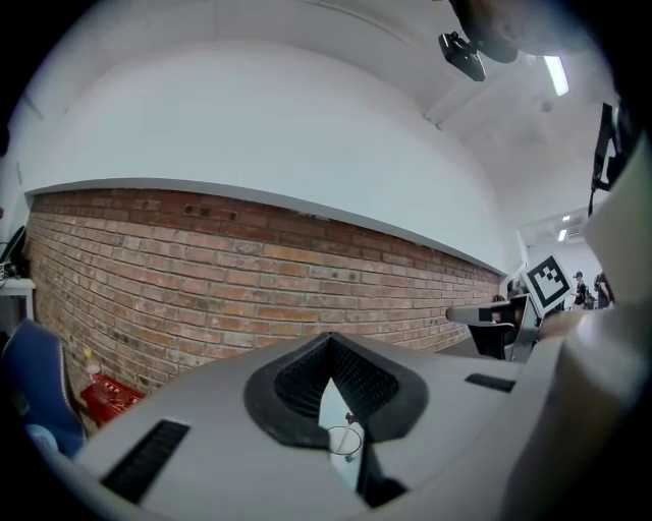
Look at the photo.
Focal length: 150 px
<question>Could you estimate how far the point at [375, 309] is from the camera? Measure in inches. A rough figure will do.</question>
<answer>27 in</answer>
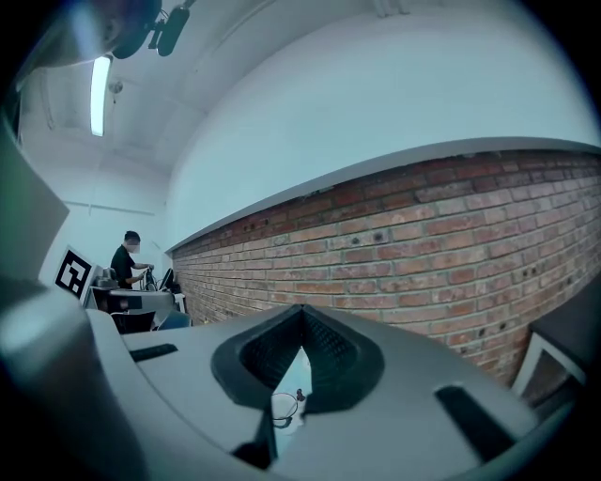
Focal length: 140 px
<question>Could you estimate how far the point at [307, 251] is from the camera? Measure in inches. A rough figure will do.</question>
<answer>24 in</answer>
